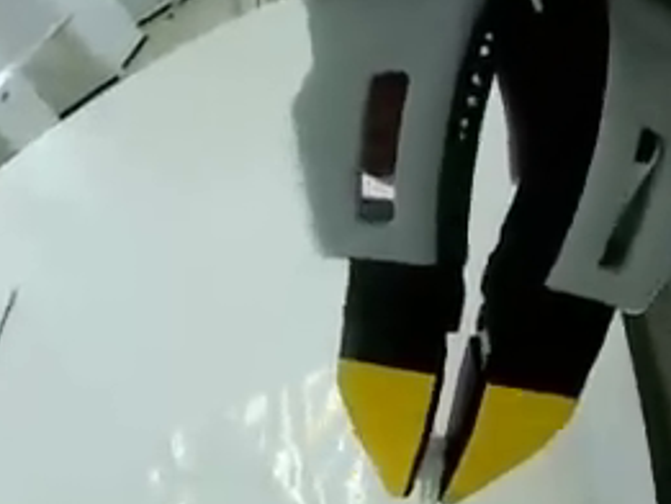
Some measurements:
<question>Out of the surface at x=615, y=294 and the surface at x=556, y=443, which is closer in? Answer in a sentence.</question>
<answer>It looks like the surface at x=615, y=294 is nearer.</answer>
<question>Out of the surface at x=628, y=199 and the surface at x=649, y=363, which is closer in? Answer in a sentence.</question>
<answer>It looks like the surface at x=628, y=199 is nearer.</answer>
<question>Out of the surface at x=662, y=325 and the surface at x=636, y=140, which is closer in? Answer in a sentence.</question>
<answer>It looks like the surface at x=636, y=140 is nearer.</answer>
